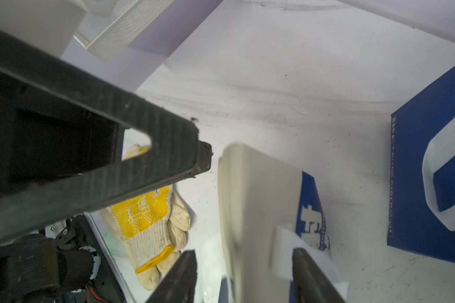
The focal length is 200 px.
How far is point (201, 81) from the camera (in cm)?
48.1
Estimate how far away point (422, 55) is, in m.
0.376
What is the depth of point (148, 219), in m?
0.371
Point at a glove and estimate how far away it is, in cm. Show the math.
Location: (147, 221)
Opposite edges: (125, 250), (188, 213)
Apparent span = √((188 - 125)² + (250 - 213)²) = 73 px
Physical span ≈ 13.3 cm
Distance = focal length × physical span / apparent span = 200 × 13.3 / 73 = 36.4 cm
